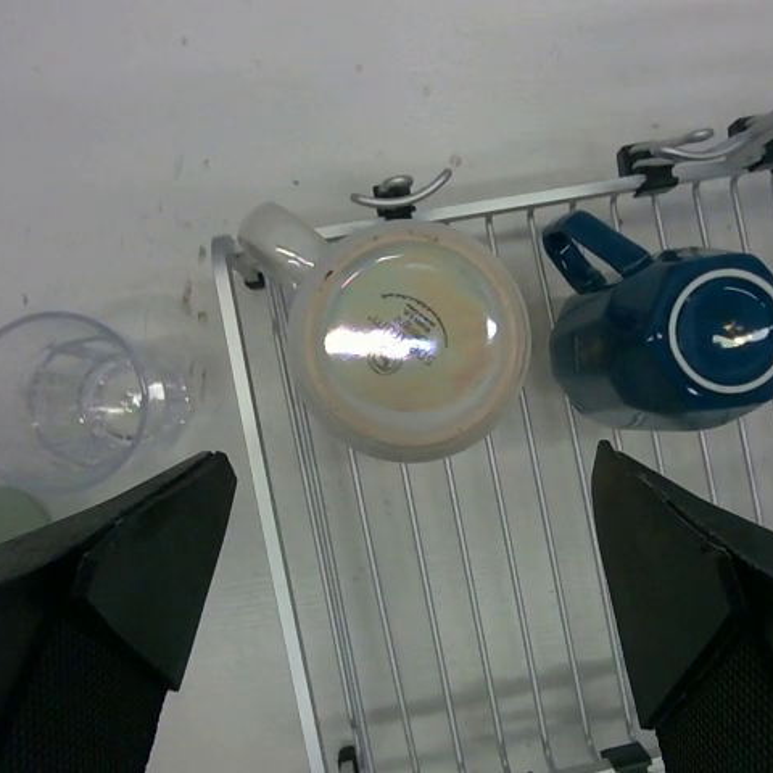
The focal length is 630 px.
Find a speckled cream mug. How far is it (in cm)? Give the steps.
Pixel: (409, 329)
Edges: (288, 327), (528, 354)
Span in pixels = √((528 − 288)² + (354 − 327)²) = 242 px
Real span ≈ 8.4 cm
Distance = focal length × real span ÷ span in pixels = 630 × 8.4 ÷ 242 = 21.9 cm
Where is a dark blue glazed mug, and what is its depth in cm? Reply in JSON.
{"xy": [682, 345], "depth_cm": 23.1}
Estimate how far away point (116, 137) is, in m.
0.37
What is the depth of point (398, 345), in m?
0.22
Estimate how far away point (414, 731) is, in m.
0.38
